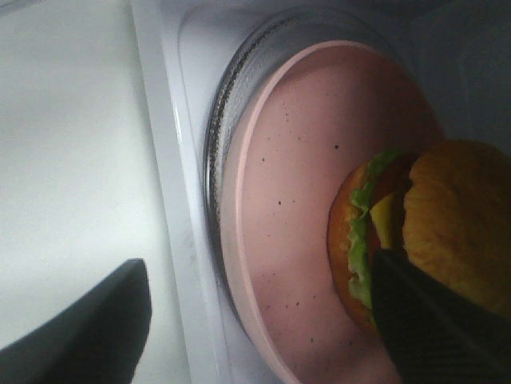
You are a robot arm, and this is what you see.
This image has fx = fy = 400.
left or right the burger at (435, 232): Right
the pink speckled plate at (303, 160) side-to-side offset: Right: 1.2 in
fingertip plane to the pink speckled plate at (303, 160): 4.8 in
